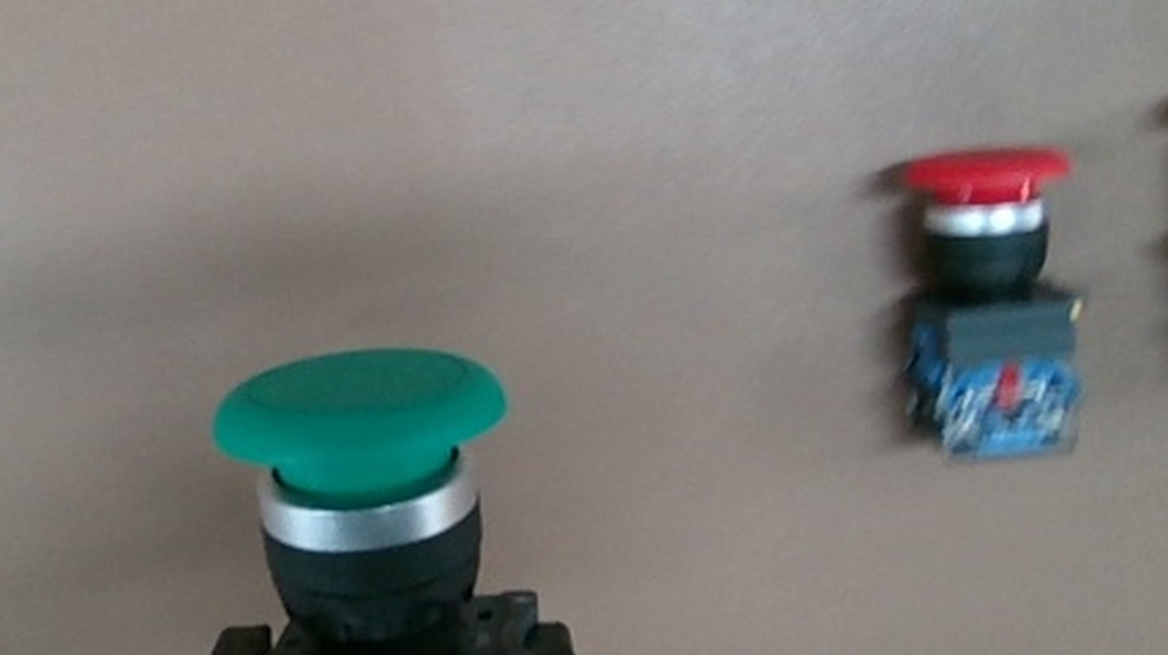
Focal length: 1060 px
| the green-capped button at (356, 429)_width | 3.5 centimetres |
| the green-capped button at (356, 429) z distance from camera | 13.0 centimetres |
